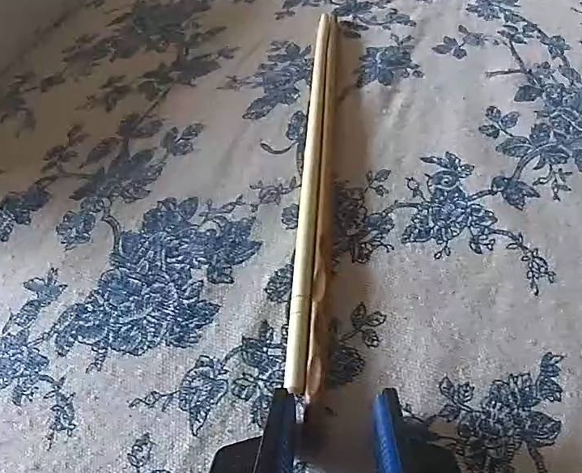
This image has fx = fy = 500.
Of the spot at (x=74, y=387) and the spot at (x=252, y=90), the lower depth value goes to the spot at (x=74, y=387).
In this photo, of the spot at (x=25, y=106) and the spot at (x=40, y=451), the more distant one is the spot at (x=25, y=106).
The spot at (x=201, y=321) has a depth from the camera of 147 mm.
